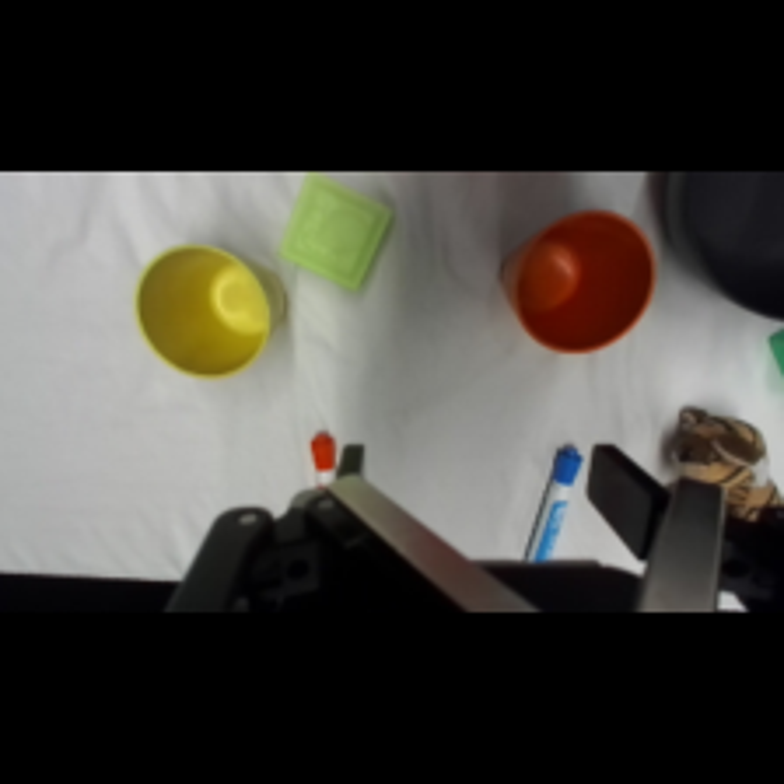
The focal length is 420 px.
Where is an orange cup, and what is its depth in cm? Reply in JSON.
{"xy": [582, 281], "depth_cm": 30.9}
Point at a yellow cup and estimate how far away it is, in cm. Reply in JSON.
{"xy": [208, 309], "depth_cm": 32.2}
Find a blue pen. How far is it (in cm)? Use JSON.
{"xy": [558, 498], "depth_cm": 36.8}
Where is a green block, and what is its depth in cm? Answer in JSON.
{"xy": [341, 232], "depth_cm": 25.7}
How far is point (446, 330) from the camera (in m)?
0.332
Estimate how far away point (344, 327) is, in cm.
33.2
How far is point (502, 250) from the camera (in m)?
0.313
